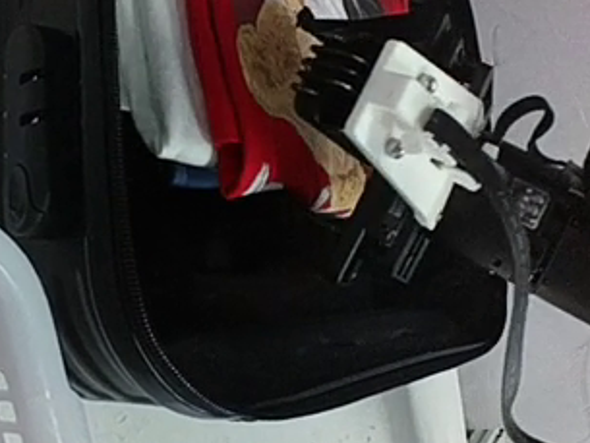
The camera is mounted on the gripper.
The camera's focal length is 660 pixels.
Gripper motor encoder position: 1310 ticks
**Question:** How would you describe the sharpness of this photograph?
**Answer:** Somewhat soft and blurry

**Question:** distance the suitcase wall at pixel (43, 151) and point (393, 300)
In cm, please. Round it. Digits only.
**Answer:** 30

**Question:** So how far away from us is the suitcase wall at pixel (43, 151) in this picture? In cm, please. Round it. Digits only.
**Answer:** 21

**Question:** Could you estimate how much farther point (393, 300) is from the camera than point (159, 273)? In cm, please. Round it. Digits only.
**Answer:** 14

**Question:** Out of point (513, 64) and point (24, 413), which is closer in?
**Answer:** point (24, 413)

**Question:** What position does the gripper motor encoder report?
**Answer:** The gripper motor encoder reports a position of 1310 ticks.

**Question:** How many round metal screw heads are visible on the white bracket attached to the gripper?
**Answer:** Two screw heads

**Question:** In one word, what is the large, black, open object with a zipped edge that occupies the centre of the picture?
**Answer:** Suitcase

